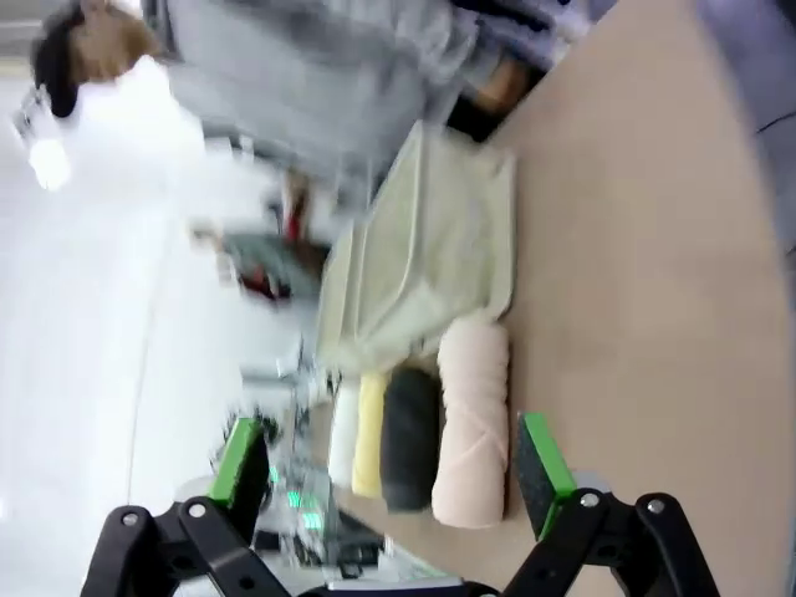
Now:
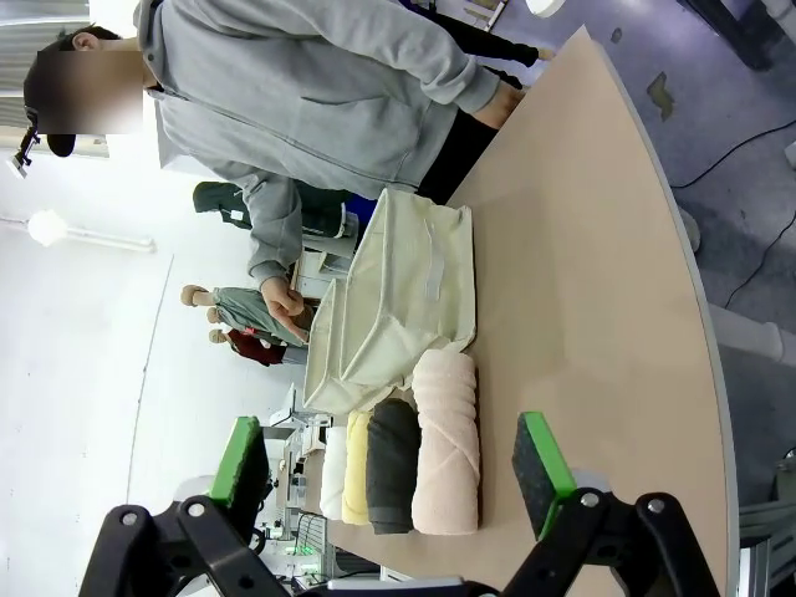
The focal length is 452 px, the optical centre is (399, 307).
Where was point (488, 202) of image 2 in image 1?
[535, 149]
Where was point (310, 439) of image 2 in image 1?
[317, 391]
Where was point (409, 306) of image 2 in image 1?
[440, 267]
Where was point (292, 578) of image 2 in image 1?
[296, 535]
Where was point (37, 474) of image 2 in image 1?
[43, 420]
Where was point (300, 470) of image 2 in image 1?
[306, 421]
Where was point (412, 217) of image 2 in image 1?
[446, 164]
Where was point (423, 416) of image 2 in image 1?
[449, 395]
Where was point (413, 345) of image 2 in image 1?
[442, 309]
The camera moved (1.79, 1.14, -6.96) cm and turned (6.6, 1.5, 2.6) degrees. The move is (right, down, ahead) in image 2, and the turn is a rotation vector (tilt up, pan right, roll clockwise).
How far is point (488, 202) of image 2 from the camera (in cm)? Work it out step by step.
In image 1: (535, 149)
Lens distortion: too large to triangulate
Depth by eye ~ 61.8 cm
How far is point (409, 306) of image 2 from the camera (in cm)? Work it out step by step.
In image 1: (440, 267)
Lens distortion: small
Corrected for the turn = (440, 267) rotated by (-6.6, -1.5, -2.6) degrees = (427, 318)
Parallax in x = 427 - 409 = 18 px
Pixels from centre = 427 - 399 = 28 px
Depth = (focal length * move right - pixels from centre * move ahead) / parallax = (452 * 1.79 - 28 * (-6.96)) / 18 = (809.08 - (-194.88)) / 18 = 1003.96 / 18 = 55.8 cm
